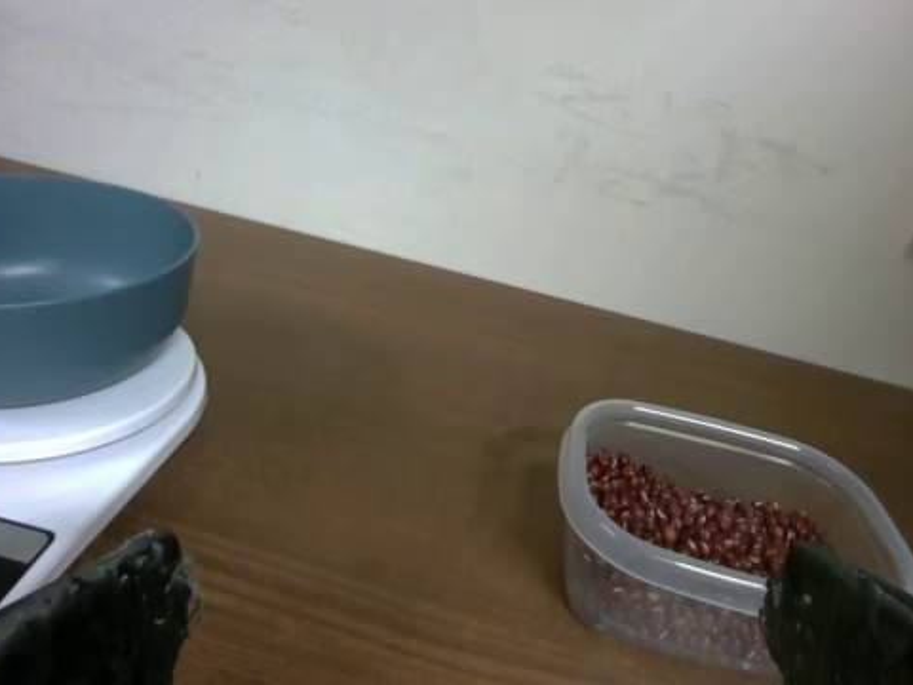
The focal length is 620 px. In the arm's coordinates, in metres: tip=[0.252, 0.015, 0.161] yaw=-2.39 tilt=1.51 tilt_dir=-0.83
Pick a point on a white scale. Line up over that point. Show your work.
White scale: pixel (12, 482)
Where the gripper would land: below the picture
Error right in the picture ≈ -0.183 m
Error up in the picture ≈ 0.138 m
Picture right, in the arm's axes = (cos(yaw), sin(yaw)) = (cos(-2.39), sin(-2.39)) = (-0.731, -0.683)
Picture up, in the arm's axes = (-sin(yaw), cos(yaw)) = (0.683, -0.731)
Move = error right × picture right + error up × picture up = -0.183 × (-0.731, -0.683) + 0.138 × (0.683, -0.731) = (0.228, 0.024) m
Target = tip + move = (0.252, 0.015) + (0.228, 0.024) = (0.480, 0.039) m
Distance to move = √(0.228² + 0.024²) = 0.229 m
Lined up before moving (within 0.02 m)? 0.229 ≥ 0.02, so no
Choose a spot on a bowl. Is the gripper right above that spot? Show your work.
Bowl: pixel (38, 265)
Where the gripper would land: below the picture
Error right in the picture ≈ -0.255 m
Error up in the picture ≈ 0.278 m
Picture right, in the arm's axes = (cos(yaw), sin(yaw)) = (cos(-2.39), sin(-2.39)) = (-0.731, -0.683)
Picture up, in the arm's axes = (-sin(yaw), cos(yaw)) = (0.683, -0.731)
Move = error right × picture right + error up × picture up = -0.255 × (-0.731, -0.683) + 0.278 × (0.683, -0.731) = (0.376, -0.029) m
Target = tip + move = (0.252, 0.015) + (0.376, -0.029) = (0.628, -0.014) m
Distance to move = √(0.376² + (-0.029)²) = 0.377 m
Lined up (within 0.02 m)? 0.377 ≥ 0.02, so no
